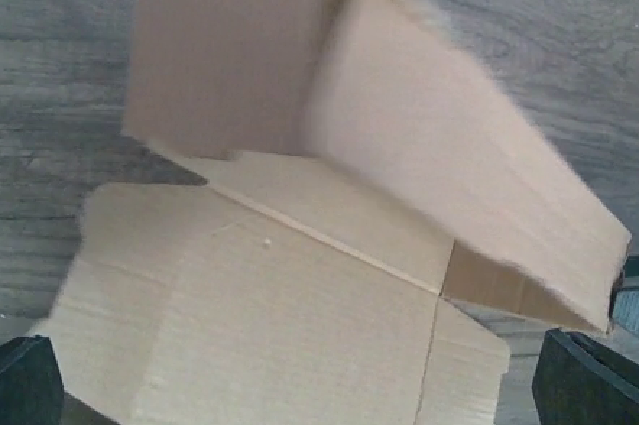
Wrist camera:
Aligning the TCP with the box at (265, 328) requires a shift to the left.
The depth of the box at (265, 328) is 10.9 inches.
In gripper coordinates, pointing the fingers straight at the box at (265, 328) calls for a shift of 0.6 inches left and 4.7 inches down.
